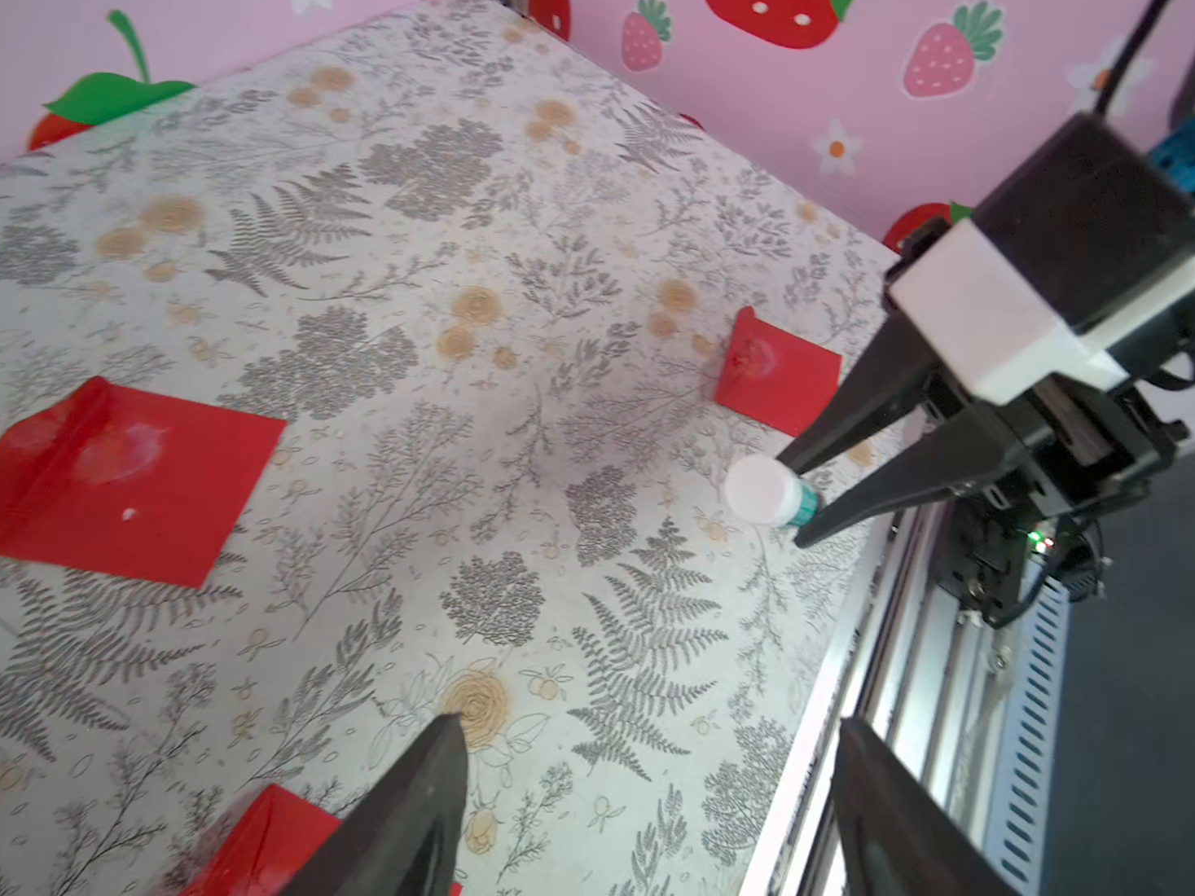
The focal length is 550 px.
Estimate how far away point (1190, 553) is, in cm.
49.7
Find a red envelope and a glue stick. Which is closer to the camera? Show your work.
Red envelope: pixel (116, 483), depth ≈ 32.5 cm
Glue stick: pixel (767, 494), depth ≈ 17.9 cm
Comparison: 17.9 < 32.5
Closer to the camera: glue stick
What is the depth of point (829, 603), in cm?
39.6
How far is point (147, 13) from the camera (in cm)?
45.9
